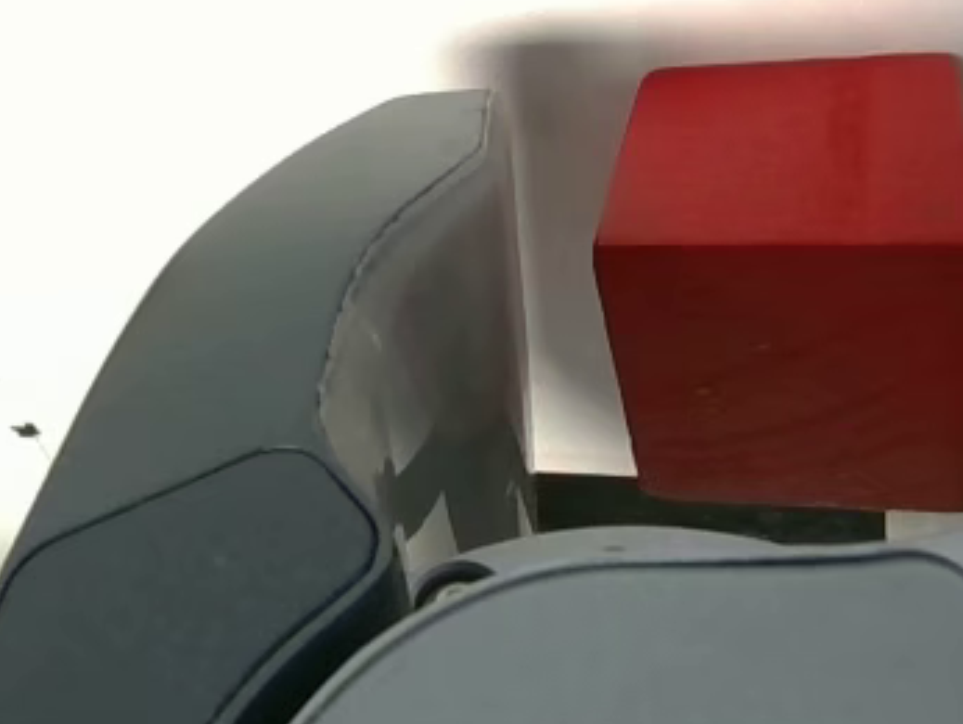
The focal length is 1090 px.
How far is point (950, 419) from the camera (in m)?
0.118
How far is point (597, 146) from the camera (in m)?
0.158
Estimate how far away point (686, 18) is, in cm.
14.3
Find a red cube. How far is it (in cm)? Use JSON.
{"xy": [805, 279], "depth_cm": 11.4}
